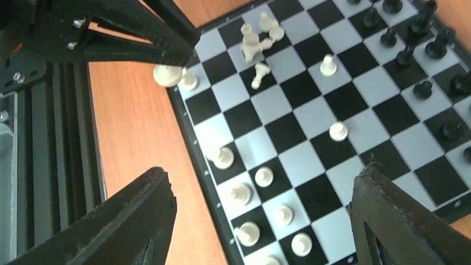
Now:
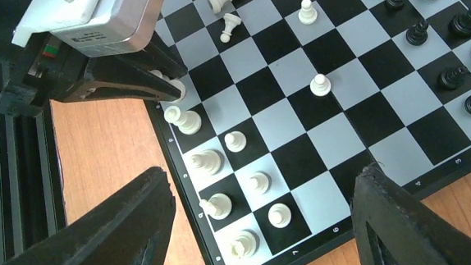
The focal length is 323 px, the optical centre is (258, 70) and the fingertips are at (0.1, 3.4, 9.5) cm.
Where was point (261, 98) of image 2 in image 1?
[286, 140]
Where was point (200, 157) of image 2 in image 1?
[235, 190]
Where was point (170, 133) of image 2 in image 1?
[205, 166]
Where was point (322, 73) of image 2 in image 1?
[340, 120]
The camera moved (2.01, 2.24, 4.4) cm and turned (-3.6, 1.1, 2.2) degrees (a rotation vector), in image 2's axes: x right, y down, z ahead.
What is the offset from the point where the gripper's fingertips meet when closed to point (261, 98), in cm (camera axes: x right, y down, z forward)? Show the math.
In image 1: (286, 140)
Lens distortion: small
With the camera's turn undone = (286, 140) rotated by (3.6, -1.1, -2.2) degrees = (282, 118)
Disparity in x = 282 − 261 = 21 px
Pixels from centre = 282 − 258 = 24 px
Depth = (focal length × move right − pixels from centre × move ahead) / disparity = (323 × 2.01 − 24 × 4.4) / 21 = (649.23 − 105.6) / 21 = 543.63 / 21 = 25.9 cm
Right of the camera = (x − centre x) × depth / focal length = (261 − 258) × 25.9 / 323 = 0.2 cm
Down from the camera = (y − centre y) × depth / focal length = (98 − 70) × 25.9 / 323 = 2.2 cm
Offset = (right, down, depth) − fingertips = (0.2, 2.2, 25.9) − (0.1, 3.4, 9.5) = (0.1, -1.2, 16.4) cm
Between the fingers? no
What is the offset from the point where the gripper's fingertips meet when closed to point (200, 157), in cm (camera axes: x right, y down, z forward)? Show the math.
In image 1: (235, 190)
Lens distortion: small
With the camera's turn undone = (235, 190) rotated by (3.6, -1.1, -2.2) degrees = (233, 168)
Disparity in x = 233 − 200 = 33 px
Pixels from centre = 233 − 258 = -25 px
Depth = (focal length × move right − pixels from centre × move ahead) / disparity = (323 × 2.01 − (-25) × 4.4) / 33 = (649.23 − (-110)) / 33 = 759.23 / 33 = 23.0 cm
Right of the camera = (x − centre x) × depth / focal length = (200 − 258) × 23.0 / 323 = -4.1 cm
Down from the camera = (y − centre y) × depth / focal length = (157 − 70) × 23.0 / 323 = 6.2 cm
Offset = (right, down, depth) − fingertips = (-4.1, 6.2, 23.0) − (0.1, 3.4, 9.5) = (-4.2, 2.8, 13.5) cm
Between the fingers? no
